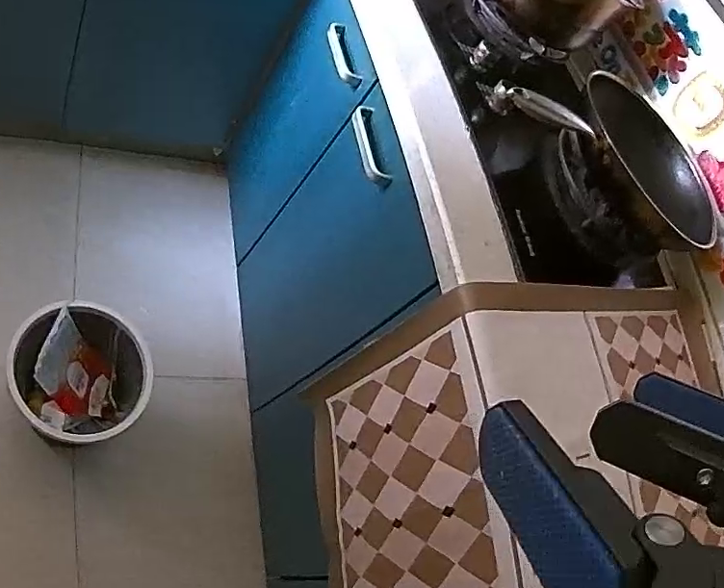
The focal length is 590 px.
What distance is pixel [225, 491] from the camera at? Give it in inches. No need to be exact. 46 in
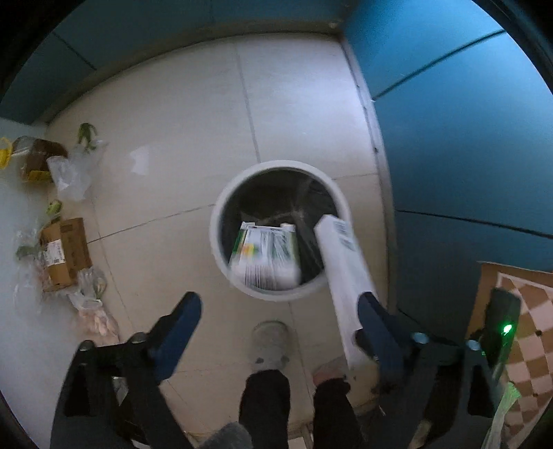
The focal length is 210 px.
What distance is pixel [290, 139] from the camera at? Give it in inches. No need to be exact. 23 in
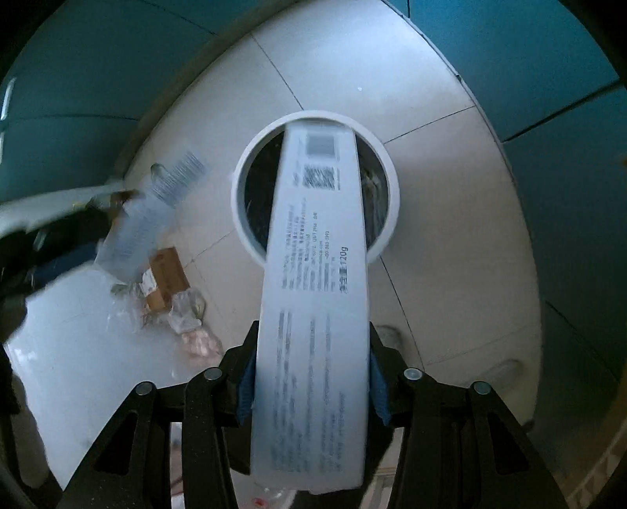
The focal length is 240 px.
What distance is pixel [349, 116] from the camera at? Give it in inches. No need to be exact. 19 in
